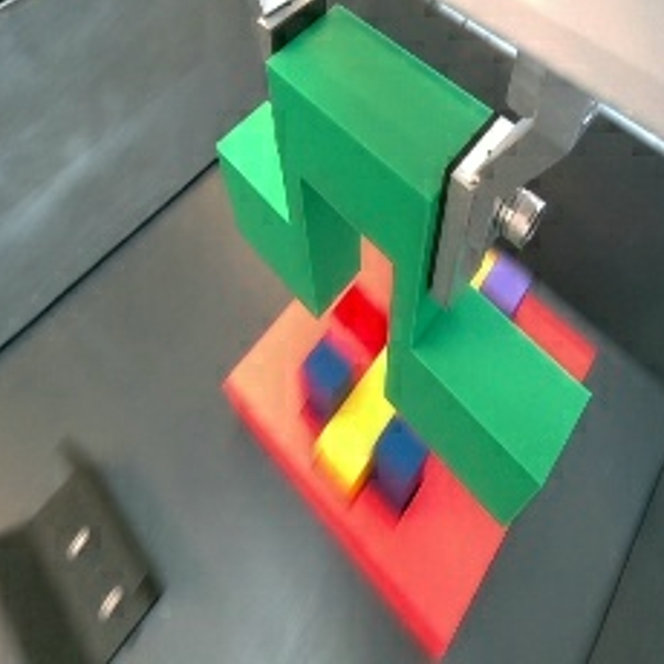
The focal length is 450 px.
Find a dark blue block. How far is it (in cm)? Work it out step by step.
Pixel: (399, 454)
Edges: (376, 453), (420, 475)
Apparent size = sqrt((420 - 376)^2 + (475 - 453)^2) = 49 px
Real size: about 3.1 cm
Distance from the camera = focal length * real size / apparent size = 450 * 3.1 / 49 = 28.5 cm
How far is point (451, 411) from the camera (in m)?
0.153
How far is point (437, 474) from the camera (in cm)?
35.0
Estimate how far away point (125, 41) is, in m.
0.511
